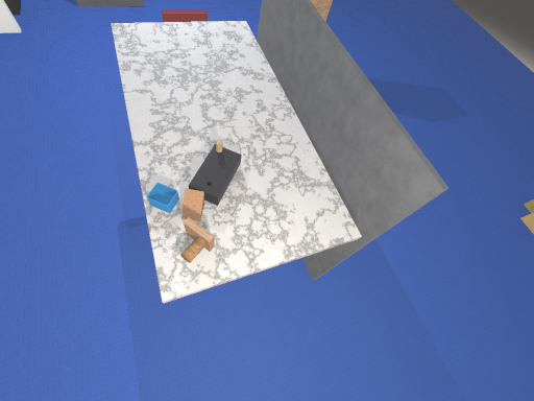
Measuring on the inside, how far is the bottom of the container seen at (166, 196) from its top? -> 1.8in.
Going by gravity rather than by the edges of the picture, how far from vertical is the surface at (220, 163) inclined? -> 90°.
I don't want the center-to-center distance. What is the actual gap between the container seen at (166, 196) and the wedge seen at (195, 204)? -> 1.0in.
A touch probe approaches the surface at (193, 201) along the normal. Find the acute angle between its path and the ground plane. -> 42°.
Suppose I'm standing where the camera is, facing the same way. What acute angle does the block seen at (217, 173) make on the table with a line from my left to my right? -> 70°.
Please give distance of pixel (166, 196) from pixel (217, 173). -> 7.3in.
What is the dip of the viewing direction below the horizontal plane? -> 59°.
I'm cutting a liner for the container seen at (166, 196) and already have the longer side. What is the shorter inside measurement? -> 2.3in.
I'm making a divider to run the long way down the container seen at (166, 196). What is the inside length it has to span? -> 2.8in.
